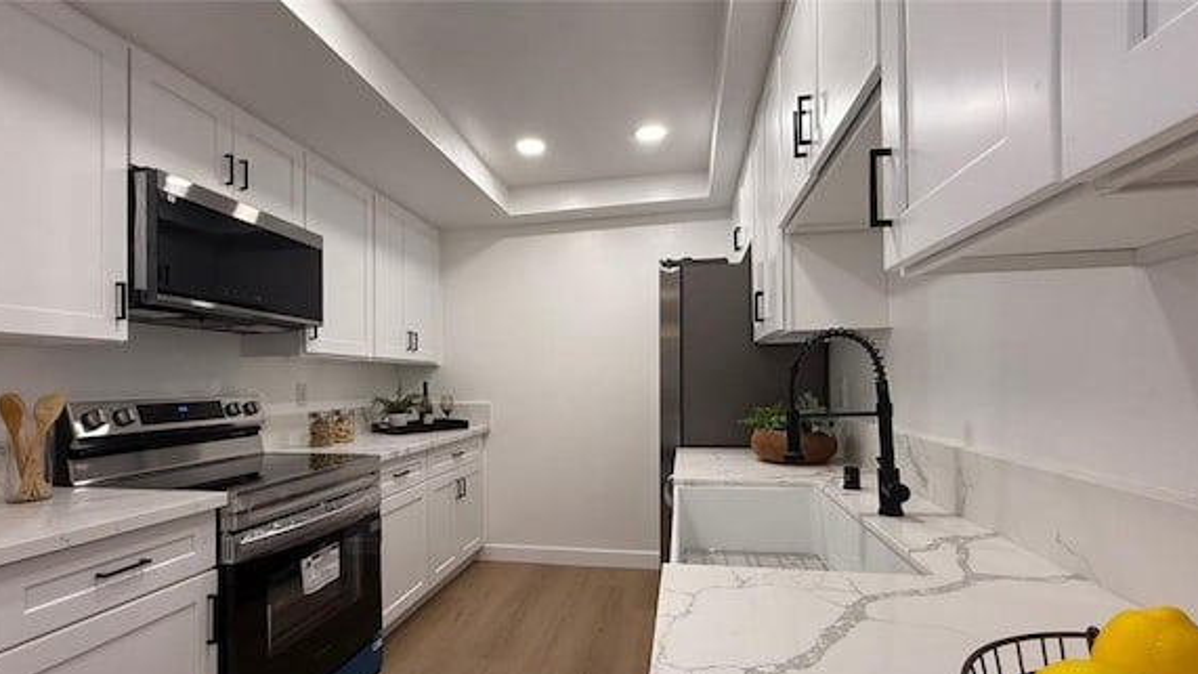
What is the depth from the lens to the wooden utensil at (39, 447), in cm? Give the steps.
Opposite edges: (48, 395), (32, 500)
Real size across the view ≈ 27.8 cm
Apparent size = sqrt((48 - 32)^2 + (500 - 395)^2) = 106 px
Focal length ≈ 570 px
Distance = focal length * real size / apparent size = 570 * 27.8 / 106 = 149.5 cm
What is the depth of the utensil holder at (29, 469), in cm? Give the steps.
Opposite edges: (29, 442), (29, 502)
Real size across the view ≈ 15.6 cm
Apparent size = 502 - 442 = 60 px
Distance = focal length * real size / apparent size = 570 * 15.6 / 60 = 148.2 cm
